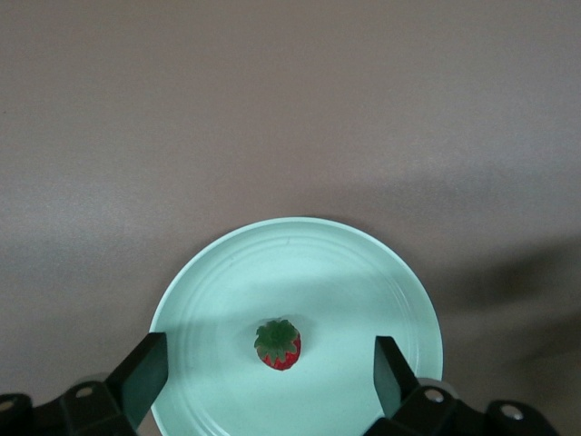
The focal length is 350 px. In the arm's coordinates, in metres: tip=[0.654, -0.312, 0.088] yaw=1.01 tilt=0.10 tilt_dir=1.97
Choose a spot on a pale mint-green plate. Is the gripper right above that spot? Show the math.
Pale mint-green plate: at (315, 272)
Going straight down, the gripper lands at: (272, 308)
Offset right in the image ≈ 0.032 m
Offset up in the image ≈ 0.025 m
Image right, in the arm's axes = (cos(yaw), sin(yaw)) = (cos(1.01), sin(1.01)) = (0.532, 0.847)
Image up, in the arm's axes = (-sin(yaw), cos(yaw)) = (-0.847, 0.532)
Move = offset right · image right + offset up · image up = 0.032 · (0.532, 0.847) + 0.025 · (-0.847, 0.532) = (-0.004, 0.040) m
Goal = tip + move = (0.654, -0.312) + (-0.004, 0.040) = (0.650, -0.272) m
Length of the move = √((-0.004)² + 0.040²) = 0.040 m
Lined up (within 0.02 m)? 0.040 ≥ 0.02, so no
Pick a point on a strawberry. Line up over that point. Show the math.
Strawberry: at (277, 344)
Going straight down, the gripper lands at: (272, 308)
Offset right in the image ≈ 0.003 m
Offset up in the image ≈ -0.018 m
Image right, in the arm's axes = (cos(yaw), sin(yaw)) = (cos(1.01), sin(1.01)) = (0.532, 0.847)
Image up, in the arm's axes = (-sin(yaw), cos(yaw)) = (-0.847, 0.532)
Move = offset right · image right + offset up · image up = 0.003 · (0.532, 0.847) + (-0.018) · (-0.847, 0.532) = (0.017, -0.007) m
Goal = tip + move = (0.654, -0.312) + (0.017, -0.007) = (0.671, -0.319) m
Length of the move = √(0.017² + (-0.007)²) = 0.018 m
Already lined up (within 0.02 m)? 0.018 < 0.02, so yes
